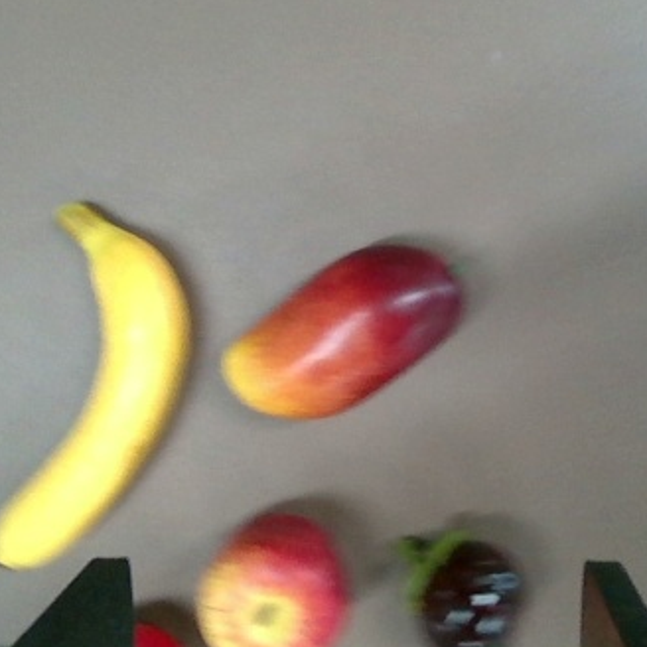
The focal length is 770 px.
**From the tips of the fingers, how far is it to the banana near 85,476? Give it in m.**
0.266 m

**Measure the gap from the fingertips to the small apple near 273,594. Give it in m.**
0.214 m

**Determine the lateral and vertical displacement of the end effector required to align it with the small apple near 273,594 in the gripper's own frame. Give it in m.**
left: 0.052 m, down: 0.088 m

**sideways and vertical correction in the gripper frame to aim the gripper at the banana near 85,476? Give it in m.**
left: 0.150 m, down: 0.039 m

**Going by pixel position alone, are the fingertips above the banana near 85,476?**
no

